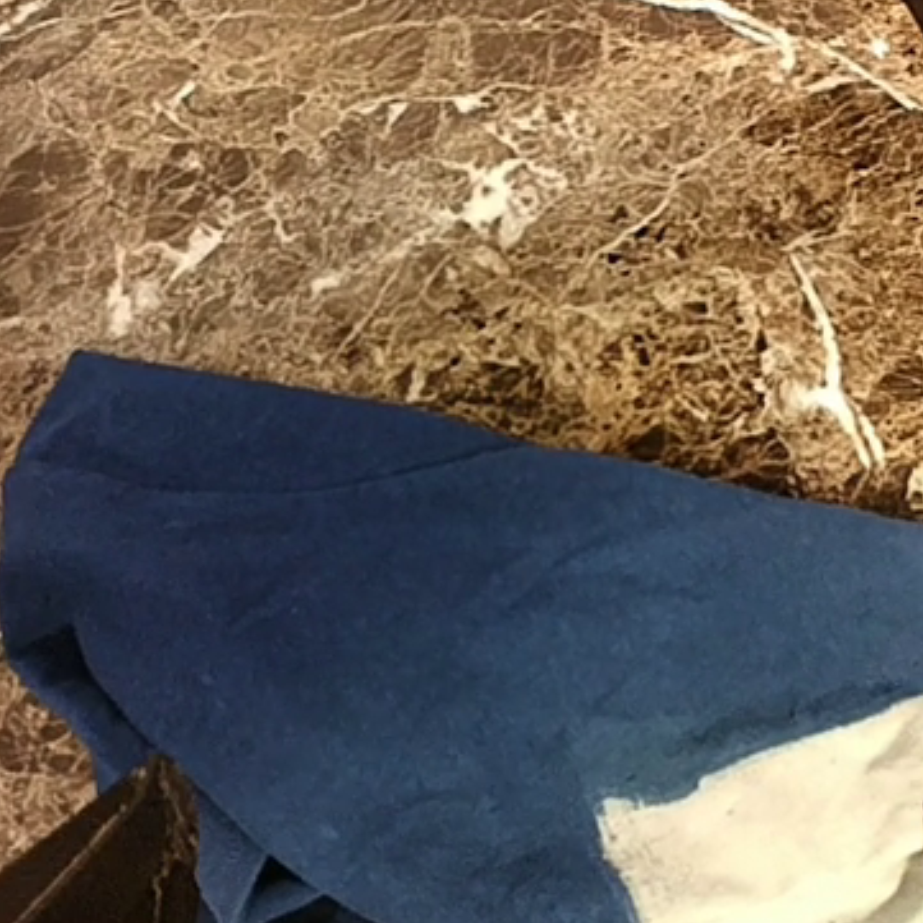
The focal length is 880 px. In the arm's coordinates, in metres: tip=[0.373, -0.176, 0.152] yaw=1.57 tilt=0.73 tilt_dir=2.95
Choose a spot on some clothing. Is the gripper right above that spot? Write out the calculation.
Clothing: pixel (502, 696)
Spot straight below the gripper: (497, 723)
Error right in the picture ≈ 0.001 m
Error up in the picture ≈ 0.006 m
Picture right, in the arm's axes = (cos(yaw), sin(yaw)) = (cos(1.57), sin(1.57)) = (0.001, 1.000)
Picture up, in the arm's axes = (-sin(yaw), cos(yaw)) = (-1.000, 0.001)
Move = error right × picture right + error up × picture up = 0.001 × (0.001, 1.000) + 0.006 × (-1.000, 0.001) = (-0.006, 0.001) m
Goal = tip + move = (0.373, -0.176) + (-0.006, 0.001) = (0.367, -0.175) m
Distance to move = √((-0.006)² + 0.001²) = 0.006 m
Lined up (within 0.02 m)? 0.006 < 0.02, so yes
